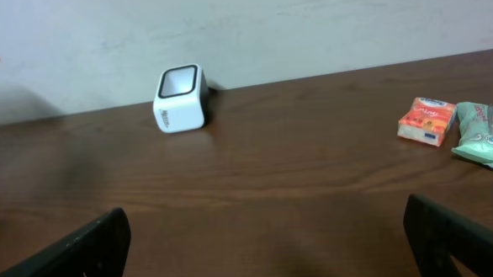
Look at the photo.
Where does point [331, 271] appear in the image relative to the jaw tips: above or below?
below
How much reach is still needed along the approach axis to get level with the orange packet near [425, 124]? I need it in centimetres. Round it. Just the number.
25
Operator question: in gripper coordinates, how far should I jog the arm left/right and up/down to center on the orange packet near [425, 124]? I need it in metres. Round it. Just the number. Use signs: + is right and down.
0.21, 0.07
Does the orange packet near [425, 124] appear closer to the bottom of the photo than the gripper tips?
no
